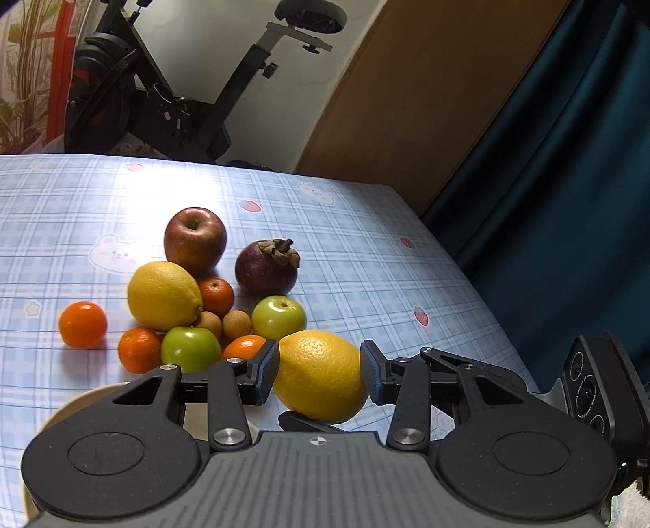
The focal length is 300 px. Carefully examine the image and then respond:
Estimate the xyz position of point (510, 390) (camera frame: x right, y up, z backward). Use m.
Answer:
(0.057, -0.034, -0.072)

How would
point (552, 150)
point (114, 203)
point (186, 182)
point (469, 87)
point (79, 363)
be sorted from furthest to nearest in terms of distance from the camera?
point (469, 87) → point (552, 150) → point (186, 182) → point (114, 203) → point (79, 363)

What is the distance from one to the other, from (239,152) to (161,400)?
1.305 m

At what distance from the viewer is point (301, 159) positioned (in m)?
0.625

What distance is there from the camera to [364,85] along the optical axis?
1.625 ft

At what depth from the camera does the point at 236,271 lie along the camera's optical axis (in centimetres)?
27.6

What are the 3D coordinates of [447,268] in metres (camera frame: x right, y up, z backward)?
(0.228, 0.011, -0.506)

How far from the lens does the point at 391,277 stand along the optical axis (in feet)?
1.365

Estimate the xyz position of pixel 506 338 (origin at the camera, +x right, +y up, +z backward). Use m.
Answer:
(0.330, -0.111, -0.452)

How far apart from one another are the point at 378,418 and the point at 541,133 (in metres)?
0.605

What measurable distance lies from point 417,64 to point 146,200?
1.708ft

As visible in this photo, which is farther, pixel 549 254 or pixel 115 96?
pixel 115 96

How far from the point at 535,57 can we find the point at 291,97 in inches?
35.29

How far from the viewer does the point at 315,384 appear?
148 millimetres

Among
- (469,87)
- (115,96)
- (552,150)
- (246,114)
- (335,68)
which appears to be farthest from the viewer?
(246,114)

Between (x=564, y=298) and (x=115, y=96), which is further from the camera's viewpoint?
(x=115, y=96)

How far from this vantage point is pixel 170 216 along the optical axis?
31.8cm

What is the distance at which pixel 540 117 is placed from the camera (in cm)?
43.4

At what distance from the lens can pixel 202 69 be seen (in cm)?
93.7

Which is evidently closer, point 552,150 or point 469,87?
point 552,150

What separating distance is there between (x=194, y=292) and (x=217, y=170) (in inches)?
10.50

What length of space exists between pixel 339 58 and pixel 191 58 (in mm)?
584

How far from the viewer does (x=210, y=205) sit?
0.359 metres
